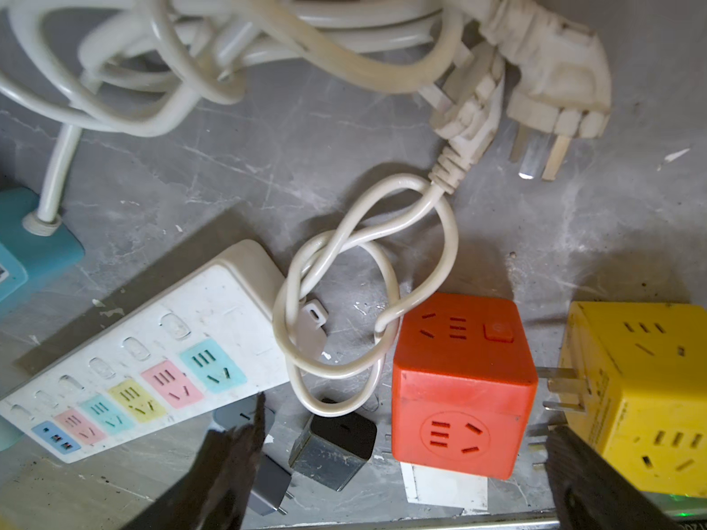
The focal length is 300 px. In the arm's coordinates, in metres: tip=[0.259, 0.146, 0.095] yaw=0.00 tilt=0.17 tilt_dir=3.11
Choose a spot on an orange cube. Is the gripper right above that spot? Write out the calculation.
Orange cube: at (462, 385)
Spot straight below the gripper: (413, 353)
Offset right in the image ≈ 0.021 m
Offset up in the image ≈ -0.007 m
Image right, in the arm's axes = (cos(yaw), sin(yaw)) = (cos(0.00), sin(0.00)) = (1.000, 0.000)
Image up, in the arm's axes = (-sin(yaw), cos(yaw)) = (0.000, 1.000)
Move = offset right · image right + offset up · image up = 0.021 · (1.000, 0.000) + (-0.007) · (0.000, 1.000) = (0.021, -0.007) m
Goal = tip + move = (0.259, 0.146) + (0.021, -0.007) = (0.280, 0.139) m
Length of the move = √(0.021² + (-0.007)²) = 0.022 m
Lined up (within 0.02 m)? 0.022 ≥ 0.02, so no
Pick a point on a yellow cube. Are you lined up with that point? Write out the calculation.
Yellow cube: at (685, 399)
Spot straight below the gripper: (413, 353)
Offset right in the image ≈ 0.100 m
Offset up in the image ≈ 0.000 m
Image right, in the arm's axes = (cos(yaw), sin(yaw)) = (cos(0.00), sin(0.00)) = (1.000, 0.000)
Image up, in the arm's axes = (-sin(yaw), cos(yaw)) = (0.000, 1.000)
Move = offset right · image right + offset up · image up = 0.100 · (1.000, 0.000) + 0.000 · (0.000, 1.000) = (0.100, 0.000) m
Goal = tip + move = (0.259, 0.146) + (0.100, 0.000) = (0.359, 0.146) m
Length of the move = √(0.100² + 0.000²) = 0.100 m
Lined up (within 0.02 m)? 0.100 ≥ 0.02, so no
